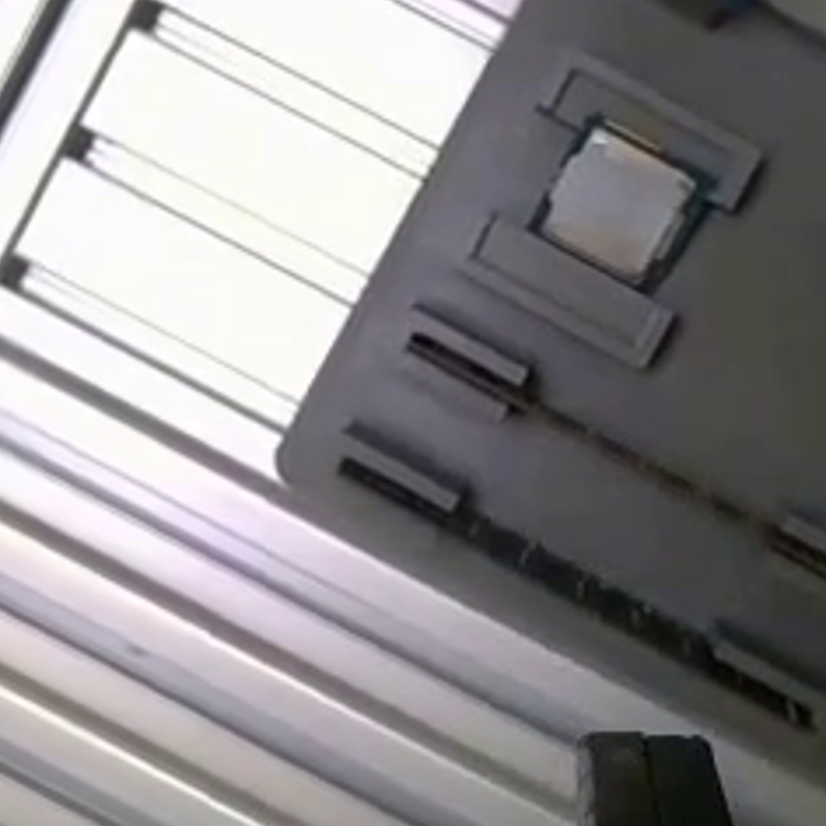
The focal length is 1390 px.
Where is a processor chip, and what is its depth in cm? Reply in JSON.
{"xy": [621, 204], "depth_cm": 35.7}
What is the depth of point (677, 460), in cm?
36.5
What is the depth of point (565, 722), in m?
0.374
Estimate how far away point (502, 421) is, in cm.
36.4
